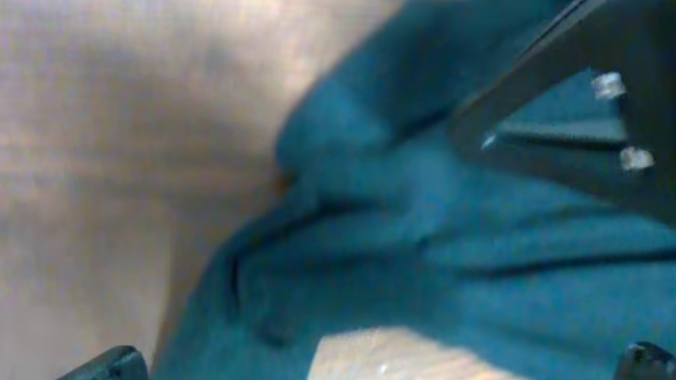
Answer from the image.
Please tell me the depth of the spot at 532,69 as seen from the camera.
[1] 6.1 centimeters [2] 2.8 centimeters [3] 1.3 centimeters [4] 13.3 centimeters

[4]

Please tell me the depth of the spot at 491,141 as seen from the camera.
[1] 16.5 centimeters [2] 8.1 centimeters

[1]

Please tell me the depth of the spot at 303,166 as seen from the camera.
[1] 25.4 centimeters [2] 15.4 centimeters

[1]

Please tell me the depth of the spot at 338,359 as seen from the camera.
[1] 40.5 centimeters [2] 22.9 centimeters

[2]

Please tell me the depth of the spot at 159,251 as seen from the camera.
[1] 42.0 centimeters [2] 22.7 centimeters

[2]

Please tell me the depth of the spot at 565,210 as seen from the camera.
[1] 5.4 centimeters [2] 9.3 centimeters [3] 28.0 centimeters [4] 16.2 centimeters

[3]

